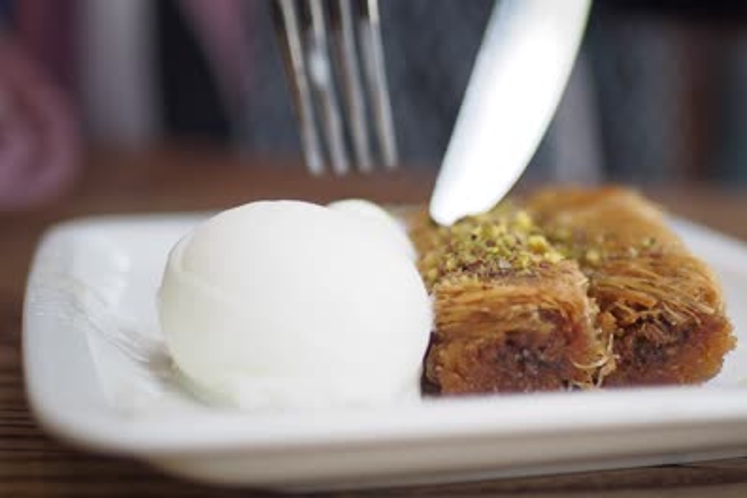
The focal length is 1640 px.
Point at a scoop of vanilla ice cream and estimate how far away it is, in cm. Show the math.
Pixel: (295, 308)
Endpoints: (159, 293), (431, 325)
Apparent size = sqrt((431 - 159)^2 + (325 - 293)^2) = 274 px
Physical size ≈ 5.5 cm
Depth = focal length * physical size / apparent size = 1640 * 5.5 / 274 = 32.9 cm
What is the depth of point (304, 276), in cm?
33.0
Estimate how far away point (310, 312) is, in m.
0.326
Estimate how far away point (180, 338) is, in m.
0.333
